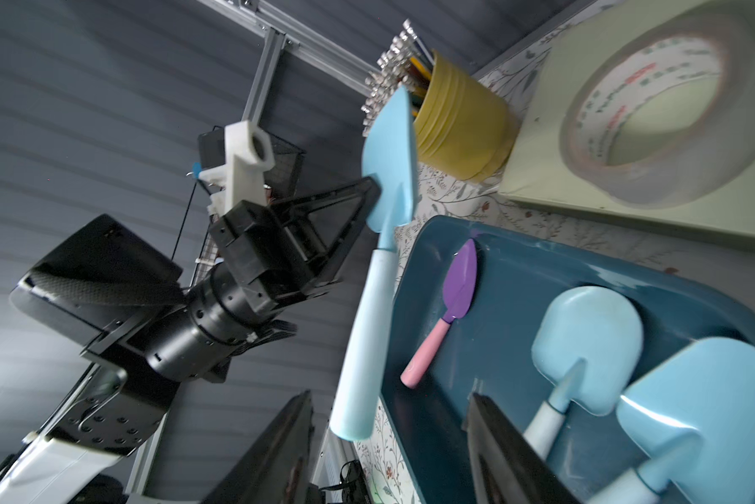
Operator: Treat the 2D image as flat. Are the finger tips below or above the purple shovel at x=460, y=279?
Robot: Below.
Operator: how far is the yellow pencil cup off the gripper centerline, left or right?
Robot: 8 cm right.
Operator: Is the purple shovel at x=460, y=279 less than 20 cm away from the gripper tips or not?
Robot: No.
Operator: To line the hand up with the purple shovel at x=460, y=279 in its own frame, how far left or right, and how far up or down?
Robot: 9 cm right, 12 cm down.
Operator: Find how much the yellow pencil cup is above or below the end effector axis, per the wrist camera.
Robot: 6 cm up.
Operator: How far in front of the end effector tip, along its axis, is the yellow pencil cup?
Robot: 29 cm.
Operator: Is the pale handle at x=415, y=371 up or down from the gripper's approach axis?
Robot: Down.
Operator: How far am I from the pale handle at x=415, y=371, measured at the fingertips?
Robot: 32 cm.
